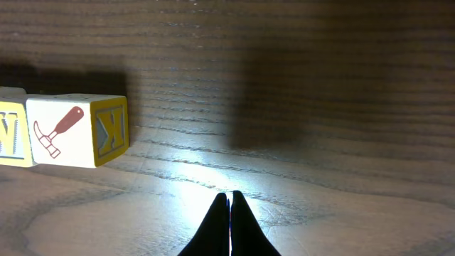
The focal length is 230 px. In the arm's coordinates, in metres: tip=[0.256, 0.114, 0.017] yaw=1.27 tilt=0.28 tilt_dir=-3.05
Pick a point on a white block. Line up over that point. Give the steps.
White block: at (78, 121)
Going straight down, the gripper lands at: (231, 181)
Offset right in the picture ≈ -0.063 m
Offset up in the picture ≈ 0.036 m
Picture right, in the arm's axes = (cos(yaw), sin(yaw)) = (cos(1.27), sin(1.27)) = (0.296, 0.955)
Picture up, in the arm's axes = (-sin(yaw), cos(yaw)) = (-0.955, 0.296)
Move = offset right · picture right + offset up · picture up = -0.063 · (0.296, 0.955) + 0.036 · (-0.955, 0.296) = (-0.053, -0.050) m
Target = tip + move = (0.256, 0.114) + (-0.053, -0.050) = (0.203, 0.064) m
Distance to move = √((-0.053)² + (-0.050)²) = 0.073 m
Already lined up (within 0.02 m)? 0.073 ≥ 0.02, so no
